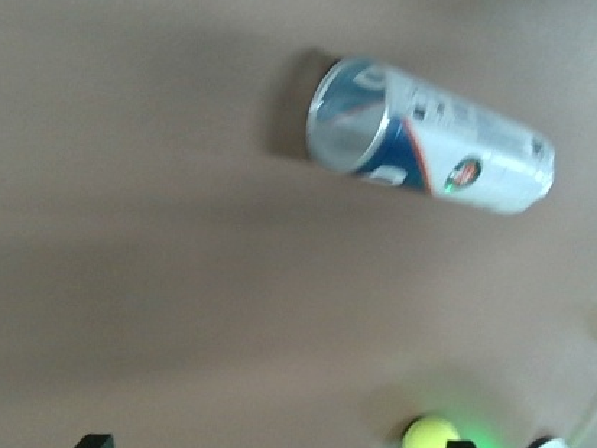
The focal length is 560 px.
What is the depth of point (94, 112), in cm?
31.6
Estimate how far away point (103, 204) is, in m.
0.345
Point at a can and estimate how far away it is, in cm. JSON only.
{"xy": [383, 126], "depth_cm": 34.9}
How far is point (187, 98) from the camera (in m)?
0.341
